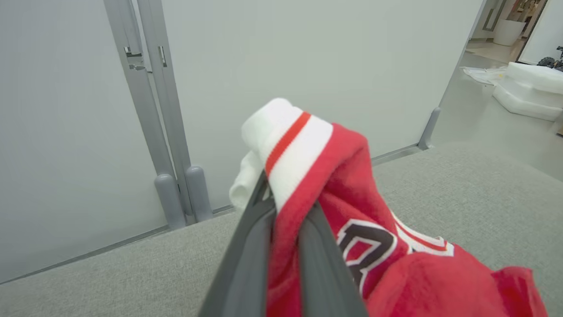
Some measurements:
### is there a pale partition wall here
yes

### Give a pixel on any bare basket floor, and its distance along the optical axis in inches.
not found

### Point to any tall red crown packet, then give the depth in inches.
not in this picture

